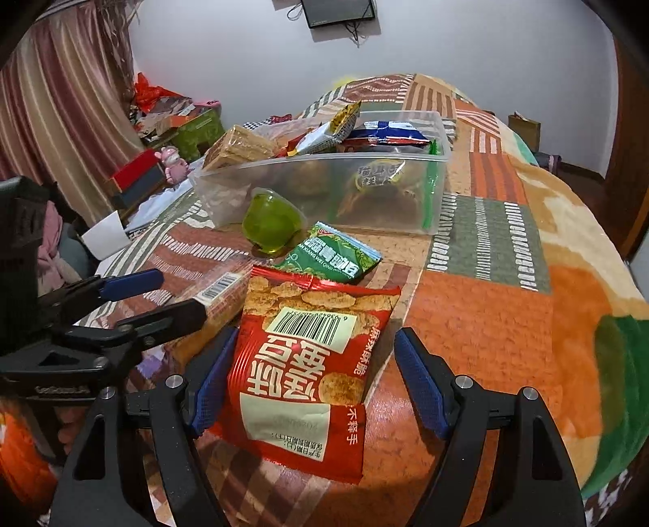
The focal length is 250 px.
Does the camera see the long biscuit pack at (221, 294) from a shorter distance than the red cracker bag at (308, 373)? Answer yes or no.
No.

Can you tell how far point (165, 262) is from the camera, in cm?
That's 26.7 cm.

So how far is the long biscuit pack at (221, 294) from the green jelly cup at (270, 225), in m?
That's roughly 0.074 m.

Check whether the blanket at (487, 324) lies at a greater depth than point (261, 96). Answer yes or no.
No.

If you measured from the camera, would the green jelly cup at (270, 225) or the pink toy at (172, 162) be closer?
Looks like the green jelly cup.

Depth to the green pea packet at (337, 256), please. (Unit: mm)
The camera is 171 mm from the green pea packet at (337, 256).

